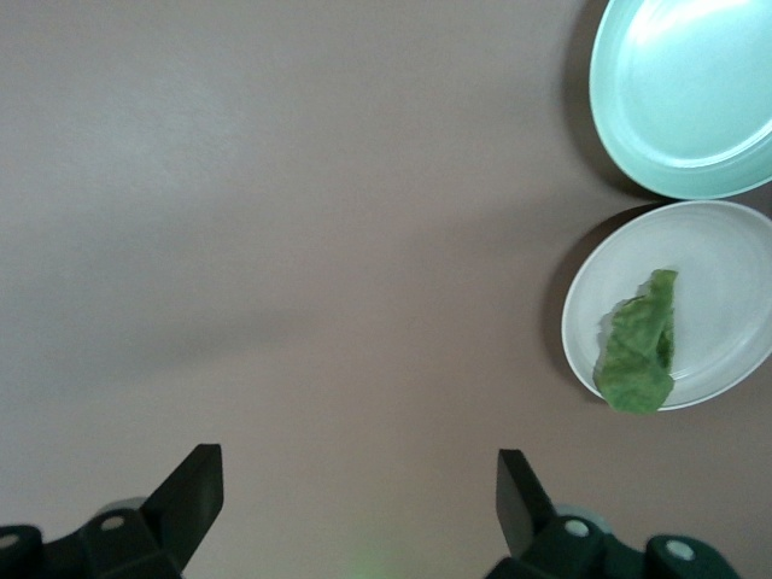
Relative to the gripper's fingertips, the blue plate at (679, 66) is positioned 23 cm right, 21 cm up and 20 cm forward.
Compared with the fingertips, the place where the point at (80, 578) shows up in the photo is lower.
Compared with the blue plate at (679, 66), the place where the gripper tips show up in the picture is lower.
